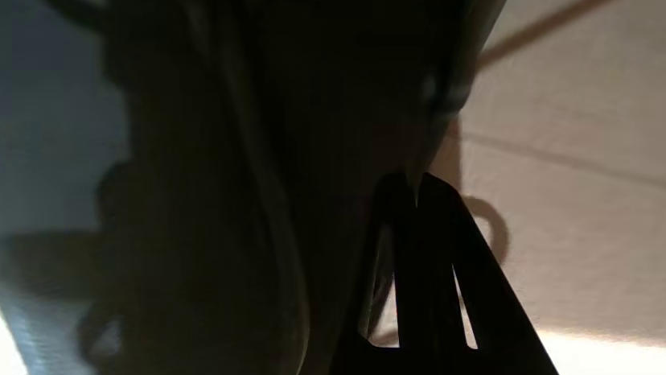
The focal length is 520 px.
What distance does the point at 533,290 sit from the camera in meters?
0.194

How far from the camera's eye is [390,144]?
0.539 feet

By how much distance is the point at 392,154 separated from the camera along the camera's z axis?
16.5 cm

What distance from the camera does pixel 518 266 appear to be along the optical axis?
0.622 ft

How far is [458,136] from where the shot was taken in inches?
6.73
